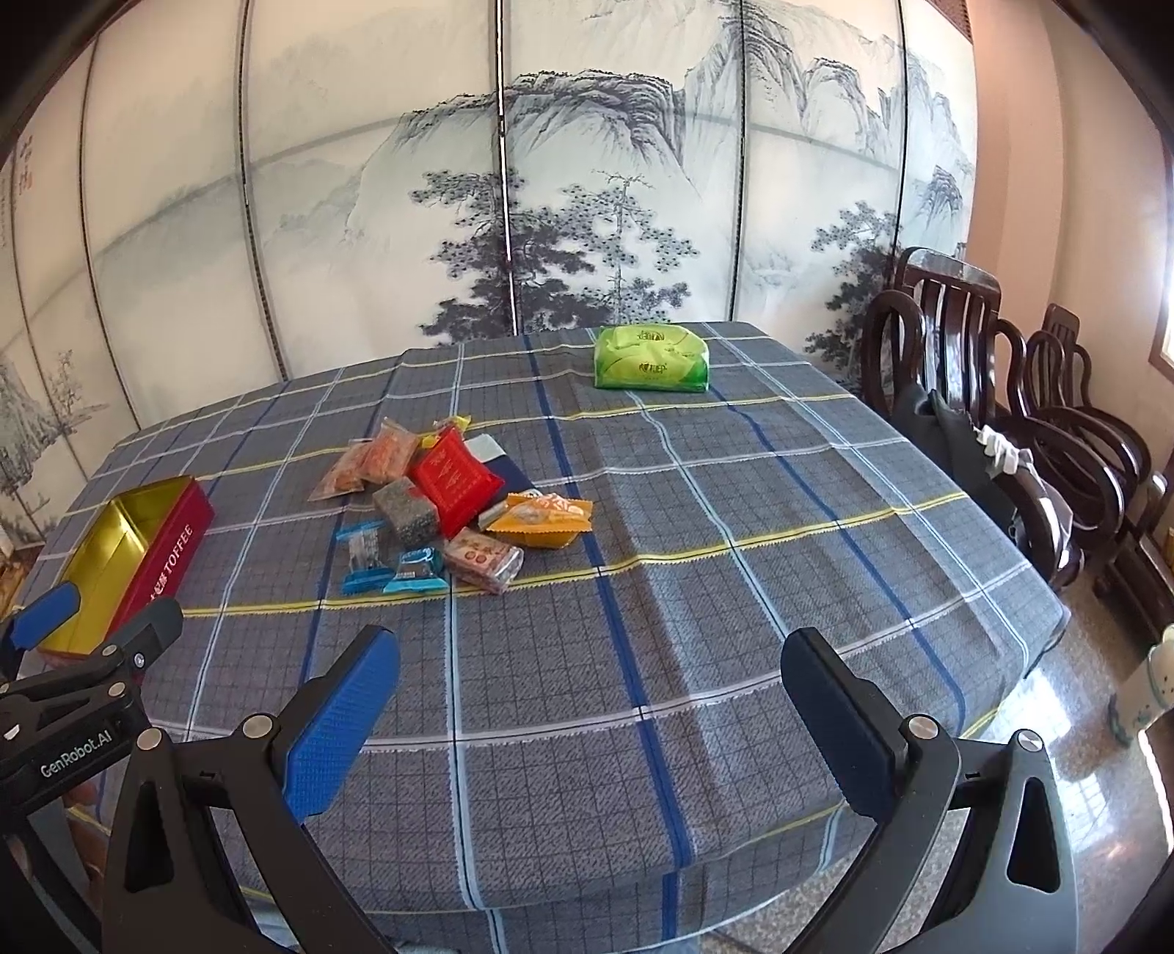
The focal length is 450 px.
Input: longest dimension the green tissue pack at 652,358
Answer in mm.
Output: 137
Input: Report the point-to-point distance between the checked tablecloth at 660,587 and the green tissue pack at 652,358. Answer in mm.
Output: 307
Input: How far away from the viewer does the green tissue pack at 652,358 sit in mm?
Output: 508
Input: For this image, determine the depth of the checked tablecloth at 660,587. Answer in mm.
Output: 298
